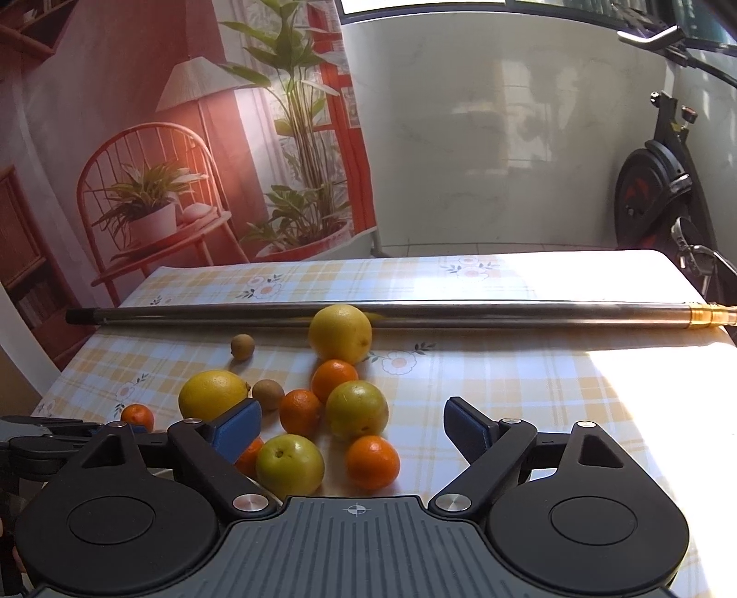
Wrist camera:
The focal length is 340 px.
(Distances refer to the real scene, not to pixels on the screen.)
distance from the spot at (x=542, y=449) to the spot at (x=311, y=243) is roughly 109.5 centimeters
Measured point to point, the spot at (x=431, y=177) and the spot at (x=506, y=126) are 37.4 centimeters apart.
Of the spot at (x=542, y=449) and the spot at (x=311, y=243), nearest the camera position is the spot at (x=542, y=449).
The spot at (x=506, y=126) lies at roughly 105.4 centimeters from the camera.
